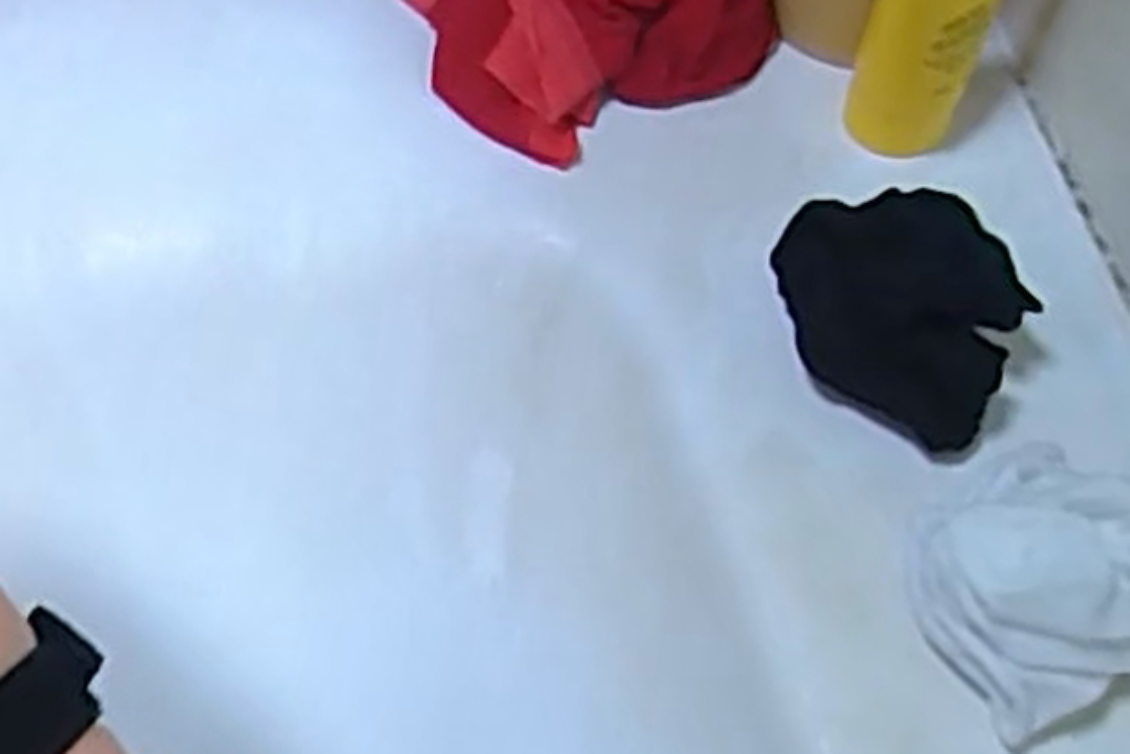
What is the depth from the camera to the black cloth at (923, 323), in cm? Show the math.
Edge pixels: (774, 245), (1003, 380)
Actual span across the view ≈ 8.3 cm
Apparent span = √((1003 - 774)² + (380 - 245)²) = 266 px
Focal length ≈ 1370 px
Distance from the camera = focal length × actual span / apparent span = 1370 × 8.3 / 266 = 42.7 cm
